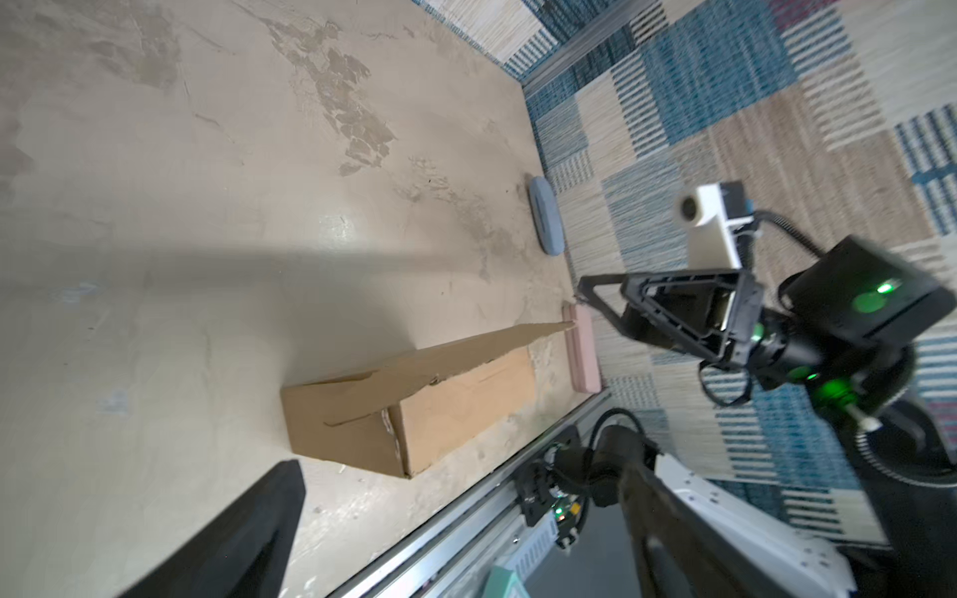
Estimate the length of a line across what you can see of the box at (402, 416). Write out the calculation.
Physical size ~ 20.6 cm
Edges: (291, 448), (534, 378)
Size in pixels = sqrt((534 - 291)**2 + (448 - 378)**2) = 253 px
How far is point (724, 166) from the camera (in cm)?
61.8
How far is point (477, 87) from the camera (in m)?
0.663
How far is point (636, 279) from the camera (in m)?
0.254
